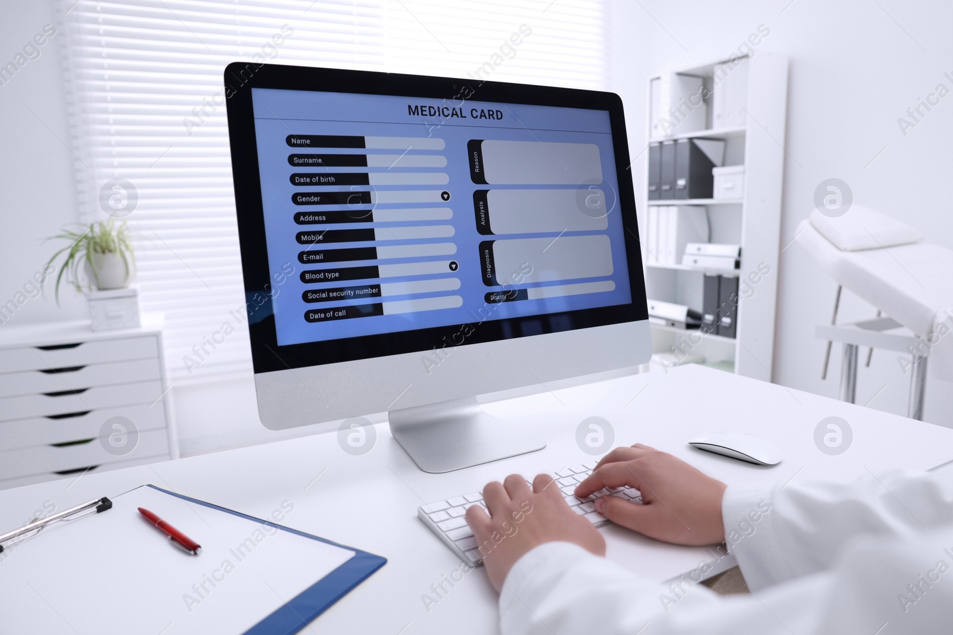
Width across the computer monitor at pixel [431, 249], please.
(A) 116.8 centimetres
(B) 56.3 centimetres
B
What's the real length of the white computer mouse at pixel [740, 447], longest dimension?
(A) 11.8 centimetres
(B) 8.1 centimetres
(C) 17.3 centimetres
A
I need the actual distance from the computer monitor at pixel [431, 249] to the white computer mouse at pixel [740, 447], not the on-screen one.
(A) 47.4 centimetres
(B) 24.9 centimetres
A
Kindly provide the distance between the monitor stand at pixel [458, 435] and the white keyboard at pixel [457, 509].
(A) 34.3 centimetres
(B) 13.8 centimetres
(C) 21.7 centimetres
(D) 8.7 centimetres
C
